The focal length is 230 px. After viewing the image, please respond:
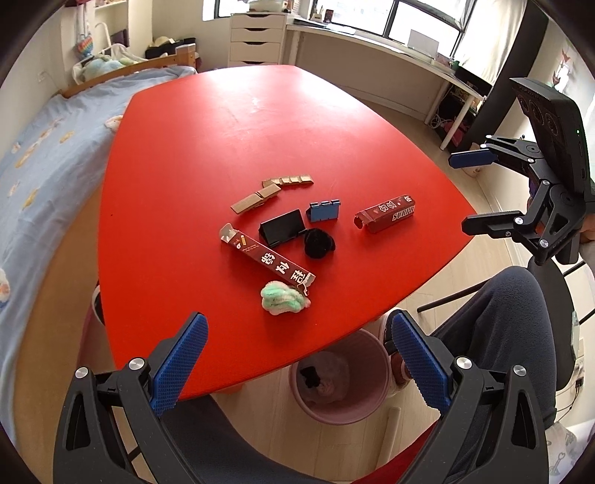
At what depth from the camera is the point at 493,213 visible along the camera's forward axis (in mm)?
126

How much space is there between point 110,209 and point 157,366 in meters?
0.246

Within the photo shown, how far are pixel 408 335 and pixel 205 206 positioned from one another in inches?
8.66

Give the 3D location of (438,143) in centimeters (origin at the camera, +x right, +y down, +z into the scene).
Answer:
(116.9, -92.4, 152.3)

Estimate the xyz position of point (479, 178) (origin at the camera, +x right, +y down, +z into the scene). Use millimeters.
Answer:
(1418, -587, 1334)

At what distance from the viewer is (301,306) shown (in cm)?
17.4

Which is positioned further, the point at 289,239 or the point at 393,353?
the point at 393,353

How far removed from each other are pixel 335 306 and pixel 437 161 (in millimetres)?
1658

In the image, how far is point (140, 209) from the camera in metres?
0.211

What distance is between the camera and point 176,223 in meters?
0.209

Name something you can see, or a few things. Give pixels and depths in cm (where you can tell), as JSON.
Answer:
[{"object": "black wad", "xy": [318, 243], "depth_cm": 20.1}, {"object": "green-white crumpled wad", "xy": [285, 302], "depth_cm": 16.8}, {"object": "long dark-red box", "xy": [269, 260], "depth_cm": 18.7}, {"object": "red table", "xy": [208, 123], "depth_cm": 31.5}, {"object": "long desk", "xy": [391, 48]}, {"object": "pink bin", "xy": [340, 380], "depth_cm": 55.2}]

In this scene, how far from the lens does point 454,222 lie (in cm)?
27.7

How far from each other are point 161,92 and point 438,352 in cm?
67.5

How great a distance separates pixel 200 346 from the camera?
9.8 cm

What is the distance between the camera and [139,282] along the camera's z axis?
0.562ft

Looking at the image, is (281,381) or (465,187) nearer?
(281,381)

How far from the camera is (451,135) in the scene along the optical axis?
1324mm

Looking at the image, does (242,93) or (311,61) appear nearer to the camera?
(242,93)
